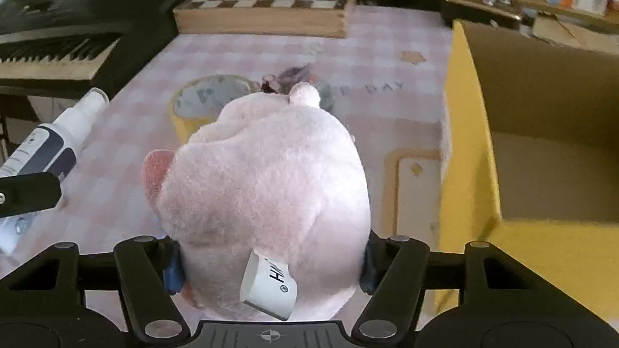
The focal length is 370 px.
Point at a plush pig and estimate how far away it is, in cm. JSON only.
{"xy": [266, 187], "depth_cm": 9.1}
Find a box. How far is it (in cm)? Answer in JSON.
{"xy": [566, 138], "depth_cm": 30.5}
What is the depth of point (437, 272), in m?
0.080
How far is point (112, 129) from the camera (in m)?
0.424
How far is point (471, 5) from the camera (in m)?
0.477
